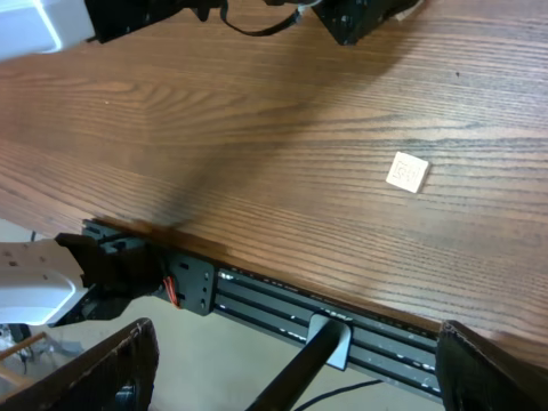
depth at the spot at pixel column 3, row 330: 2.452 m
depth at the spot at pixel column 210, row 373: 1.673 m
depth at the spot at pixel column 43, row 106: 0.625 m
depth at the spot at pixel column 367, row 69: 0.372 m
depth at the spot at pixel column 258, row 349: 1.537 m
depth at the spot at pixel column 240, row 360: 1.588 m
